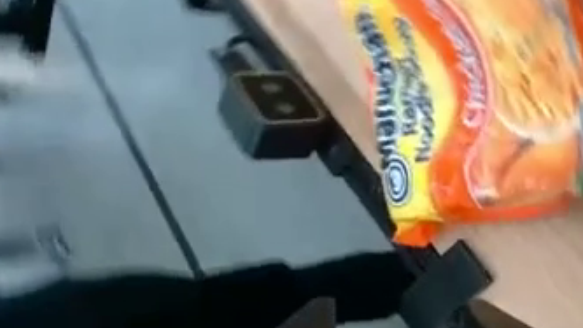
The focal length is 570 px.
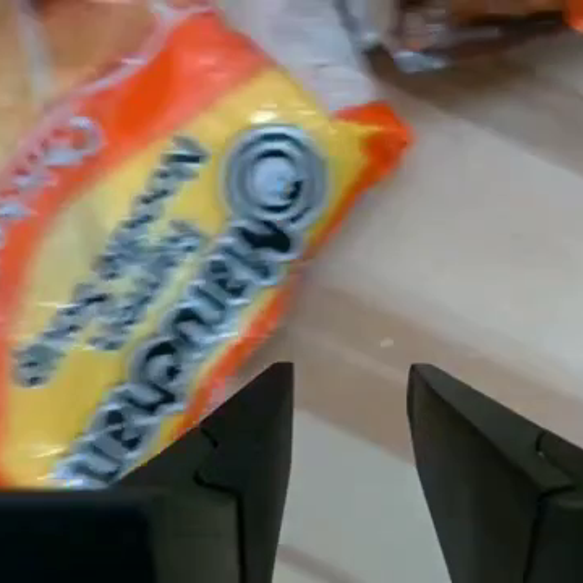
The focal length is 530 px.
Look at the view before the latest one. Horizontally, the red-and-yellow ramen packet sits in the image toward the right.
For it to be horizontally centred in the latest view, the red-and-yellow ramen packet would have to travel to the right.
